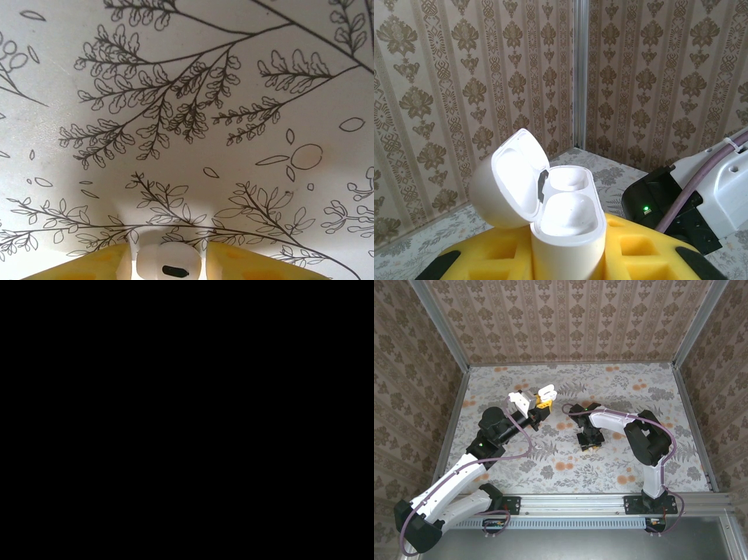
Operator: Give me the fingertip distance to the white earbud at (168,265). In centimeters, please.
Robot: 0.7 centimetres
